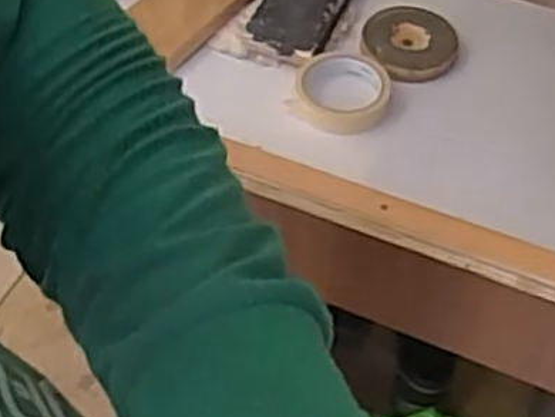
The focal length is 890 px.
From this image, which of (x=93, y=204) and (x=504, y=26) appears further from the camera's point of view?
(x=504, y=26)

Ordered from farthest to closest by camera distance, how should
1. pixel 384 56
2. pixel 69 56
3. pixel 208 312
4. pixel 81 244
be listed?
pixel 384 56 > pixel 69 56 > pixel 81 244 > pixel 208 312

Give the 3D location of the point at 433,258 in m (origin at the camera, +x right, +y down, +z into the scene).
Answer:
(0.139, 0.045, 0.791)

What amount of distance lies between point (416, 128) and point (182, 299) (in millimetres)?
633

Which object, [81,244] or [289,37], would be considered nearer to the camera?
[81,244]

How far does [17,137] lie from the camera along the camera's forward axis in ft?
1.076

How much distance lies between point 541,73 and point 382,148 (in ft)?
0.717

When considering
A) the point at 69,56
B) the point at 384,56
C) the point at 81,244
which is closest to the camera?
the point at 81,244

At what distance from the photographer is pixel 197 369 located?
26.2 cm

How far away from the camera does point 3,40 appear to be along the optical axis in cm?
33.8

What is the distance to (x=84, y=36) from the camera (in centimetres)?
34.9

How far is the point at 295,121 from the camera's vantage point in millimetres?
875

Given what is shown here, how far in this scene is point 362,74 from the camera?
2.959 ft

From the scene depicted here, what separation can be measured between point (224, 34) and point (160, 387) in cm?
72.8

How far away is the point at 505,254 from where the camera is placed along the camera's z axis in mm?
763

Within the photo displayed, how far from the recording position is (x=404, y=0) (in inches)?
37.58

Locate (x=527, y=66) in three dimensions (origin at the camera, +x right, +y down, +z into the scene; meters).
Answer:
(0.269, -0.153, 0.949)

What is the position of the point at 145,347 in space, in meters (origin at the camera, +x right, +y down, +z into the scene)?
(-0.040, 0.043, 0.274)

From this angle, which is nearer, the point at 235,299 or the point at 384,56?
the point at 235,299

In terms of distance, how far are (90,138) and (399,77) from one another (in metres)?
0.618

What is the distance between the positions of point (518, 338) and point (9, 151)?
608 millimetres

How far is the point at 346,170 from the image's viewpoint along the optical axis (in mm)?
867
